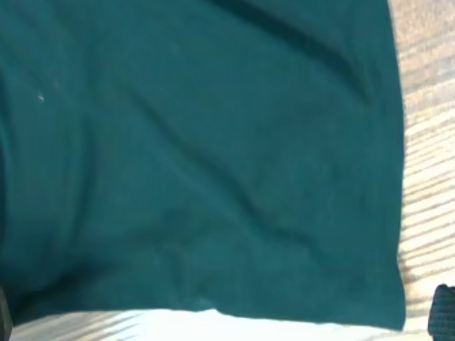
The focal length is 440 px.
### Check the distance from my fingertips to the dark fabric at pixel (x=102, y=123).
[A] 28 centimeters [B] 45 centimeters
[A] 28 centimeters

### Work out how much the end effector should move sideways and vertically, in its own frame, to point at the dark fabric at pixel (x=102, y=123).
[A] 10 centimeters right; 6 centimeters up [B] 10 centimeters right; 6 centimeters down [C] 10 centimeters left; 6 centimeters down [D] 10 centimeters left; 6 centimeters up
[C] 10 centimeters left; 6 centimeters down

